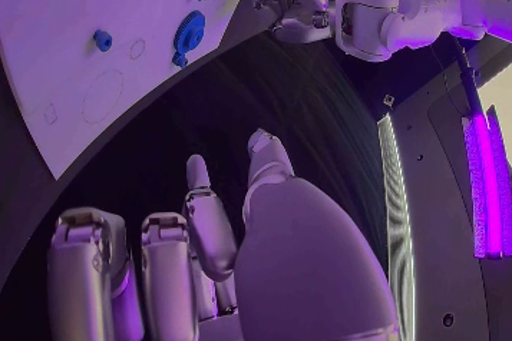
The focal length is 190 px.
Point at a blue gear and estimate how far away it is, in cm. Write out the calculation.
Pixel: (190, 35)
Edges: (175, 63), (200, 13)
Apparent size = sqrt((200 - 175)**2 + (63 - 13)**2) = 56 px
Physical size ~ 7.7 cm
Depth = focal length * physical size / apparent size = 190 * 7.7 / 56 = 26.1 cm
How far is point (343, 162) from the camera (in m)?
1.238
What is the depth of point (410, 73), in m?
1.718
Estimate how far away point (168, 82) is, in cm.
32.9
